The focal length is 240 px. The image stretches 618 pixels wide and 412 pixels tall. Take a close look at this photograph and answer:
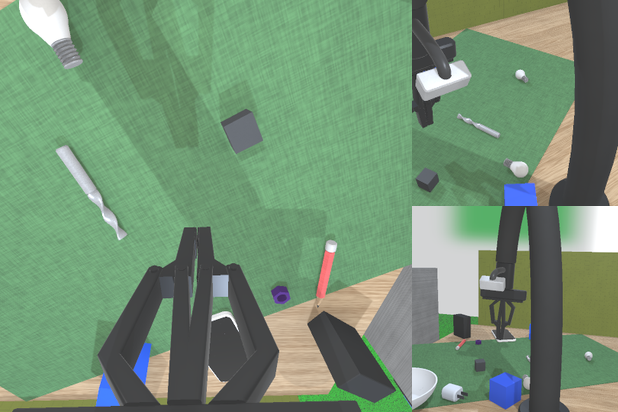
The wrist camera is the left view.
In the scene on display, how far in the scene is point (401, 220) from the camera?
25.8cm

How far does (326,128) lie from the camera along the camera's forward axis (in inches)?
8.25

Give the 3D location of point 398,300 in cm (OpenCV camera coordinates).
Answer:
(37.8, 18.5, 46.8)

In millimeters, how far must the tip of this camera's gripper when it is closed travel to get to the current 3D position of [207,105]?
106

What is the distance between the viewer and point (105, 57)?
17.8cm

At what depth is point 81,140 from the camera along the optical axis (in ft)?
0.668

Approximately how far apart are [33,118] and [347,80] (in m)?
0.254

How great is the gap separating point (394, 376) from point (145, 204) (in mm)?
592

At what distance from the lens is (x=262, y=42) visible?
0.179 meters

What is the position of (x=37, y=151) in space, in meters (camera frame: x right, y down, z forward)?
(-0.143, -0.046, 0.206)

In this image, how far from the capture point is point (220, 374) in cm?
35.9

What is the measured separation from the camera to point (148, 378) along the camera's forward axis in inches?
14.51

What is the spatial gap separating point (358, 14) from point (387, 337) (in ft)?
1.893

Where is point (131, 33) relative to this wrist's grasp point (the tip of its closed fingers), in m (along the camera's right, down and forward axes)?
(-0.047, -0.145, -0.004)

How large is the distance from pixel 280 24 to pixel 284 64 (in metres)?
0.026

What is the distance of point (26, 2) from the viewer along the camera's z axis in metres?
0.142

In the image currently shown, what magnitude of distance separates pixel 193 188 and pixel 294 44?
0.457 ft

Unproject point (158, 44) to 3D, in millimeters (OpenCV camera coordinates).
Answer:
(-35, -117, 176)

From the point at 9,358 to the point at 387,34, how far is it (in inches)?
21.31

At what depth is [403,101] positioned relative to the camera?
202 mm
